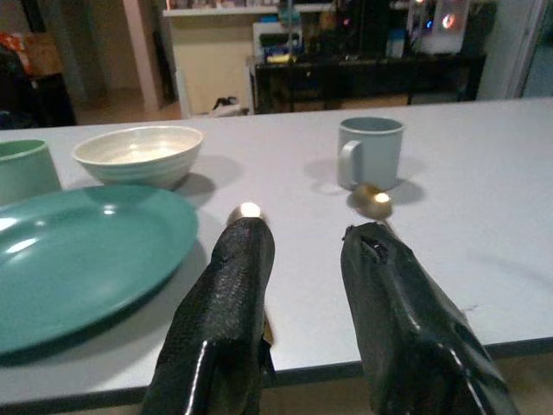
the white bowl located at <138, 153> depth value (millimetres): 496
green cup pixel: <21, 170>
sensor-to-green plate located at <77, 258> distance (millimetres): 314
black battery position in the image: not in this picture
